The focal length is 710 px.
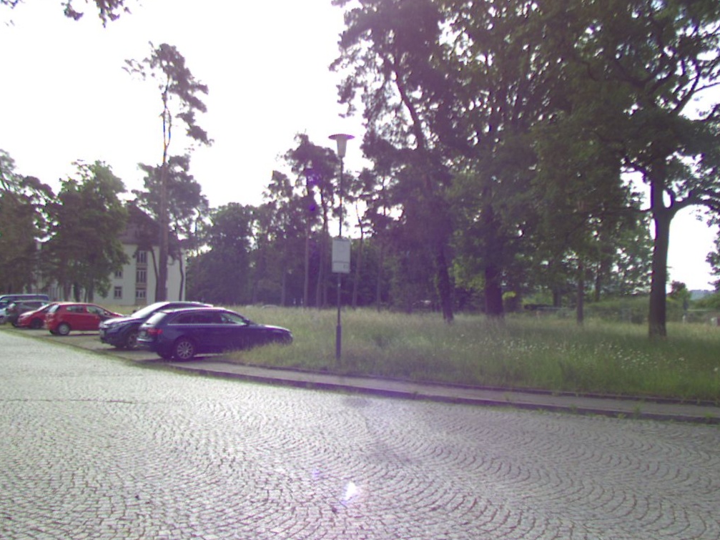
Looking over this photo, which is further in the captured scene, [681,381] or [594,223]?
[594,223]

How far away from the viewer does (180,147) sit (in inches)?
2230

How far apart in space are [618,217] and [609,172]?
329 inches

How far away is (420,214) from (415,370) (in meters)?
24.9

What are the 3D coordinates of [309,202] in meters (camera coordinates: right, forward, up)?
(-5.48, 76.07, 7.04)

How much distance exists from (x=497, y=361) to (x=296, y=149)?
6585 cm

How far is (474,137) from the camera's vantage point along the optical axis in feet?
141

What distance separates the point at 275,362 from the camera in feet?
56.5

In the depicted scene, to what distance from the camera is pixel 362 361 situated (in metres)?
15.9

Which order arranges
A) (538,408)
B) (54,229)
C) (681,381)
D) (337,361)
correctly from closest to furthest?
1. (538,408)
2. (681,381)
3. (337,361)
4. (54,229)

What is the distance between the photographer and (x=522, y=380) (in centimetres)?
1414

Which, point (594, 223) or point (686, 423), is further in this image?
point (594, 223)

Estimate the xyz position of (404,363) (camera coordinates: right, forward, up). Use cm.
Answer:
(92, 1532, -195)

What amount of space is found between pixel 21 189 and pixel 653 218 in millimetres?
63589

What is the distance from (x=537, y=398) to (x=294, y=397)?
14.4ft

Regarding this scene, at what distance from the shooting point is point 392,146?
37.4m

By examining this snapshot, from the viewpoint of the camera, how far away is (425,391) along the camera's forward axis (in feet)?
45.1

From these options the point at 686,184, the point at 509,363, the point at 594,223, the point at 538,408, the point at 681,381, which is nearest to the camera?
the point at 538,408

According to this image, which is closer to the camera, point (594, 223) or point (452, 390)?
point (452, 390)

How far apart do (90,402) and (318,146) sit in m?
70.6

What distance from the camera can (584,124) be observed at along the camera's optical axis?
23148 millimetres

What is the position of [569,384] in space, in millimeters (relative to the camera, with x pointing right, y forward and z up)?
(3879, 13592, -2072)

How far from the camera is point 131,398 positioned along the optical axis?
36.4 ft
